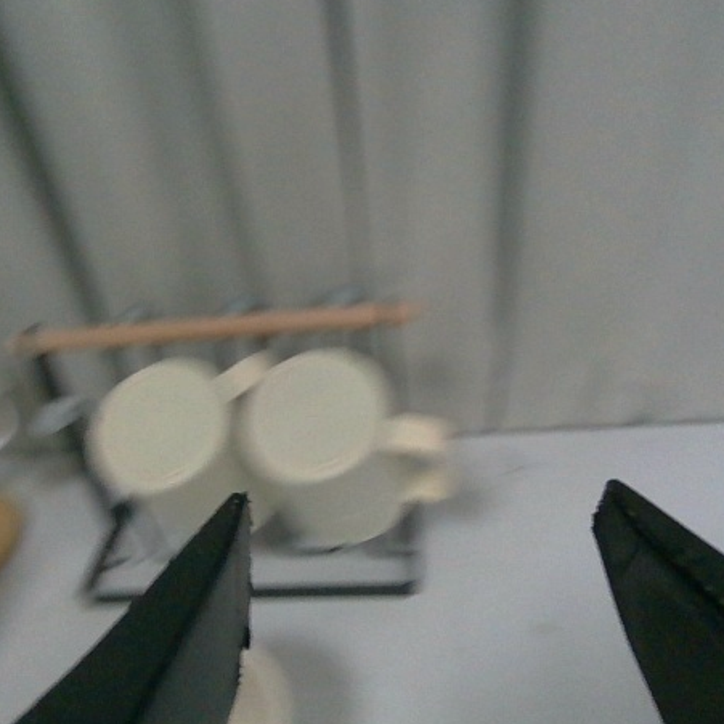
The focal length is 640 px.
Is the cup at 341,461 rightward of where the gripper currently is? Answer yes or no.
no

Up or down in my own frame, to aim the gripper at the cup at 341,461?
You'd move down.

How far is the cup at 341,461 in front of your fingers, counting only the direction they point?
The cup at 341,461: 16.0 cm.

